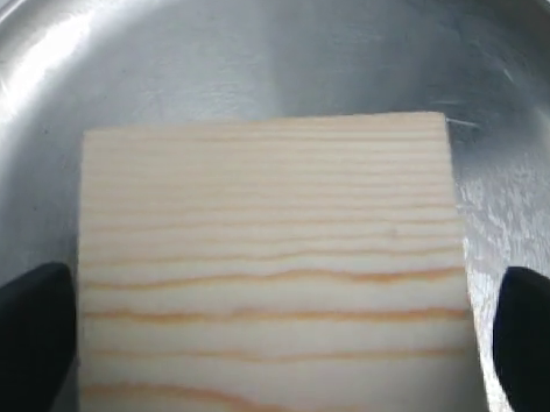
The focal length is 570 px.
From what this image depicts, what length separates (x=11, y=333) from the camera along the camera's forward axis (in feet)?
0.32

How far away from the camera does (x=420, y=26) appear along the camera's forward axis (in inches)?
8.91

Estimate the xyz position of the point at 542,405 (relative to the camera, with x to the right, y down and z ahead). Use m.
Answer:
(0.047, 0.035, 0.104)

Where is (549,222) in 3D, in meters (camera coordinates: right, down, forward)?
(0.101, 0.006, 0.213)

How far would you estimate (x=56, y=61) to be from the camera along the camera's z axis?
0.20m

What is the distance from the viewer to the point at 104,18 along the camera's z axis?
0.694ft

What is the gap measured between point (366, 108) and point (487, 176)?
52mm

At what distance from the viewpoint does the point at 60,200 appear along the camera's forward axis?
7.85 inches

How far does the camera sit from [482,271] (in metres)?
0.21

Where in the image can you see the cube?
(267, 224)

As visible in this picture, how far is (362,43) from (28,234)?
14.1 cm

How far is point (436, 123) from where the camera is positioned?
0.12m

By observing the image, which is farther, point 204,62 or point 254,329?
point 204,62

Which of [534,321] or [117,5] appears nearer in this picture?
[534,321]

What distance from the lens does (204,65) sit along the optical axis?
21.5 centimetres

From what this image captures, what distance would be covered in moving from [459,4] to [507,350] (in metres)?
0.16

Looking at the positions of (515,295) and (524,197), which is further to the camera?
(524,197)
